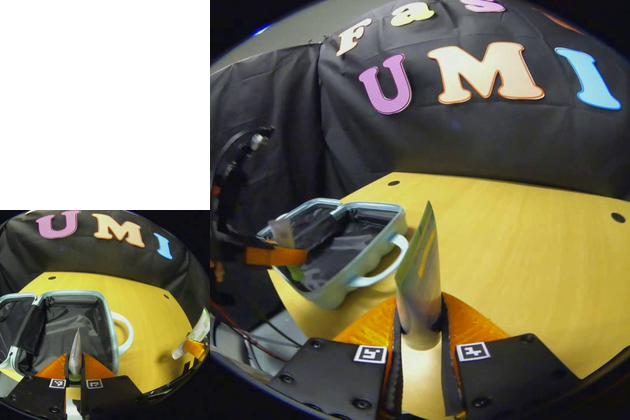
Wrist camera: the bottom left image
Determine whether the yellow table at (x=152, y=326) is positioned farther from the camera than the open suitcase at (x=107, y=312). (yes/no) Yes
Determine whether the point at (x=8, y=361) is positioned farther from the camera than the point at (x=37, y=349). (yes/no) No
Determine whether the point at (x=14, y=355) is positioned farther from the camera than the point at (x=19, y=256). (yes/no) No
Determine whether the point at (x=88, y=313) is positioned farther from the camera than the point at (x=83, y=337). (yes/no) Yes
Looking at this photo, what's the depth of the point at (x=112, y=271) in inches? The point at (x=112, y=271) sits about 23.6 inches away.
